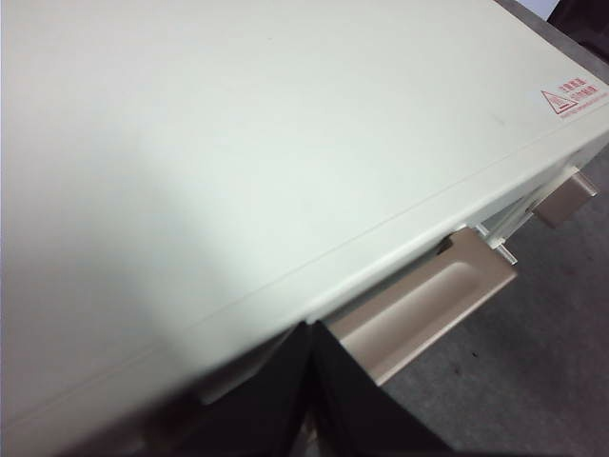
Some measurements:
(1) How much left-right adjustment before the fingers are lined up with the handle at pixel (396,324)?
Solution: Right 0.026 meters.
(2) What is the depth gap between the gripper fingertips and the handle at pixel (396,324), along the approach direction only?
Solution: 0.014 meters.
